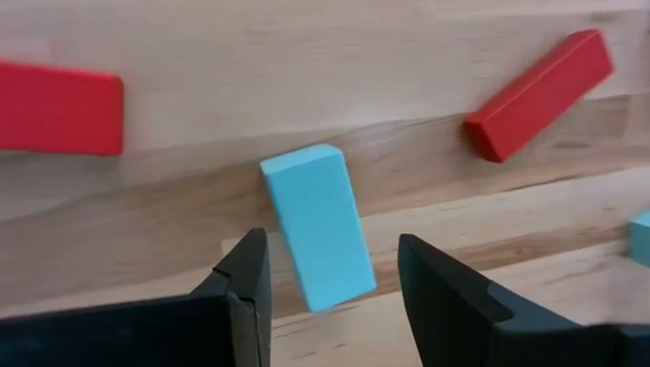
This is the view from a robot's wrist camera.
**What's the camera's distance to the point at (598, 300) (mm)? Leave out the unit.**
222

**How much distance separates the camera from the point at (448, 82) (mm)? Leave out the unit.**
165

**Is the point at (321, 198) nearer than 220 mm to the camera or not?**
yes

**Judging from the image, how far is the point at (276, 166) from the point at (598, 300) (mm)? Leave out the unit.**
227

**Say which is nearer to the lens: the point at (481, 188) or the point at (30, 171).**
point at (30, 171)

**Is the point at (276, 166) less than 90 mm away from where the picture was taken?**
no

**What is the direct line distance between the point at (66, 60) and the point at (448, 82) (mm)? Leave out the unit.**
153

